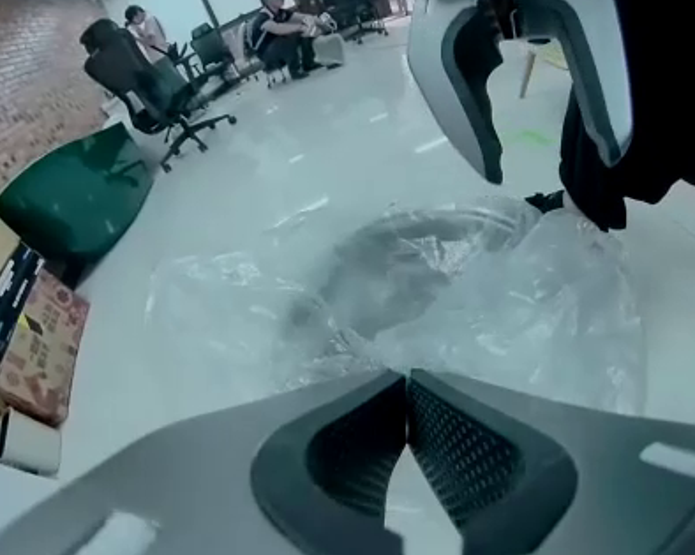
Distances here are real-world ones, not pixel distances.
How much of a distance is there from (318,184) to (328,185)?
0.052 meters

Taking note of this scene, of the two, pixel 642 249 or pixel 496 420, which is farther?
pixel 642 249

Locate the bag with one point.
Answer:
(540, 303)

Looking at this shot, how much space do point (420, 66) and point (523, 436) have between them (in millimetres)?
171

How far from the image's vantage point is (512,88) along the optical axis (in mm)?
853

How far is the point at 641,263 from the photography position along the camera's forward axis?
1.122 feet

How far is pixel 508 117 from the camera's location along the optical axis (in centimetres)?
74.8

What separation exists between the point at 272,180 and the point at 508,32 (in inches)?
41.70

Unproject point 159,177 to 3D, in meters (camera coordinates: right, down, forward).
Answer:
(-1.461, -0.710, 1.812)

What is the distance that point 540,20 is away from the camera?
0.069 meters

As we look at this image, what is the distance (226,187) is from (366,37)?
3.073m

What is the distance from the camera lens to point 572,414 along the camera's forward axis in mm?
61

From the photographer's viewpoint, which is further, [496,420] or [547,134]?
[547,134]

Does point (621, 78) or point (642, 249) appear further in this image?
point (642, 249)

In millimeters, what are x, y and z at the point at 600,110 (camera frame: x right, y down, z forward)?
(88, -59, 56)

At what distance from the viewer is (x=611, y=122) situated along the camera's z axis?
5.5 cm

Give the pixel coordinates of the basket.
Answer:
[415, 242]

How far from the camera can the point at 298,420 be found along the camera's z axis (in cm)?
7.8

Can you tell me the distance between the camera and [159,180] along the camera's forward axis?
1.753 metres
